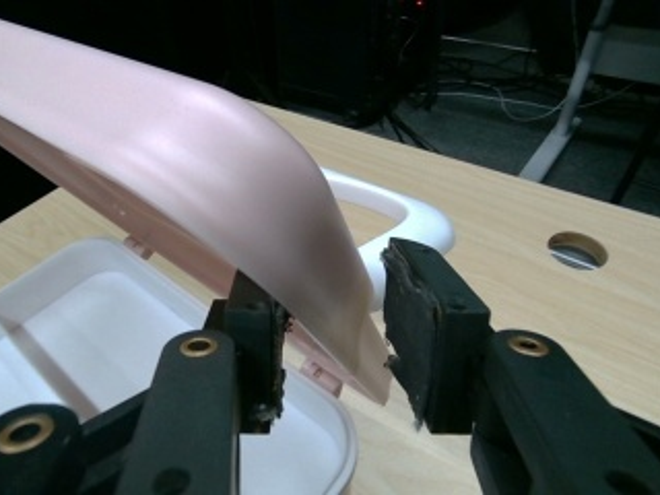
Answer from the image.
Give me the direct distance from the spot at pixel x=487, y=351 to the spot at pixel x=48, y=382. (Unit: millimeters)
250
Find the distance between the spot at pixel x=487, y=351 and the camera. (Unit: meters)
0.074
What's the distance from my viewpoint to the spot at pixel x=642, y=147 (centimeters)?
111.0
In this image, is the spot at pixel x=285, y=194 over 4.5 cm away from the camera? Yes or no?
Yes
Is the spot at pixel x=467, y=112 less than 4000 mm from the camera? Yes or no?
Yes
